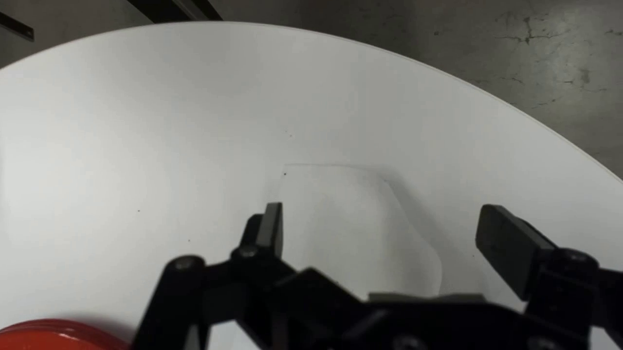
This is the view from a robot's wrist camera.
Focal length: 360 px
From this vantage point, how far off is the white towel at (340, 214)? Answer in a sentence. The camera sees the white towel at (340, 214) at a depth of 9 inches.
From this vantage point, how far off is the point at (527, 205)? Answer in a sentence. The camera sees the point at (527, 205) at a depth of 9 inches.
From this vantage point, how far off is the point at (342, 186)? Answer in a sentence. The camera sees the point at (342, 186) at a depth of 9 inches.
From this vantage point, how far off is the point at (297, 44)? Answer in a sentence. The camera sees the point at (297, 44) at a depth of 10 inches.
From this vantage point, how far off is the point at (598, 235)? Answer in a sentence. The camera sees the point at (598, 235) at a depth of 9 inches.
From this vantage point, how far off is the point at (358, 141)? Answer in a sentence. The camera sees the point at (358, 141) at a depth of 10 inches.
